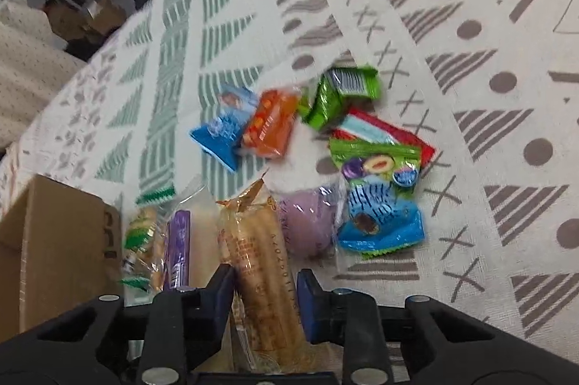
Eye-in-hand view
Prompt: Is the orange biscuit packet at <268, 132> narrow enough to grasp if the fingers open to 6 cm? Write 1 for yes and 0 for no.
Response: 1

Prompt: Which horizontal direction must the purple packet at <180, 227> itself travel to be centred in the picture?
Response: Right.

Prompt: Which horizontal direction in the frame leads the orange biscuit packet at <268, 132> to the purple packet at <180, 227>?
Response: Left.

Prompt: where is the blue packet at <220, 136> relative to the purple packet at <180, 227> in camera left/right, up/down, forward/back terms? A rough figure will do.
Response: Right 2 cm / up 6 cm / forward 6 cm.

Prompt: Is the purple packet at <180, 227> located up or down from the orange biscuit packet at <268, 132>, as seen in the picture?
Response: Down.

